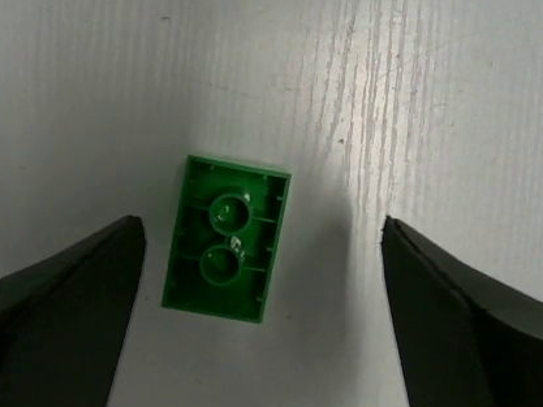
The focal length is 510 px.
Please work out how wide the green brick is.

About 3.2 centimetres.

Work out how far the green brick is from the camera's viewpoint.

About 15.6 centimetres.

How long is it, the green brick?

About 4.7 centimetres.

